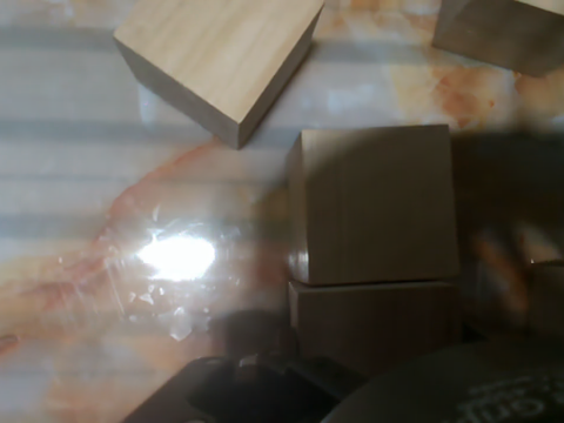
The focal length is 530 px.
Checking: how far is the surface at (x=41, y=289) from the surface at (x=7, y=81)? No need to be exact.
10 cm
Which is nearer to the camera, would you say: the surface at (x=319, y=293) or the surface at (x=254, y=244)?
the surface at (x=319, y=293)
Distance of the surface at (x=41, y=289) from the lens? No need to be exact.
25 cm
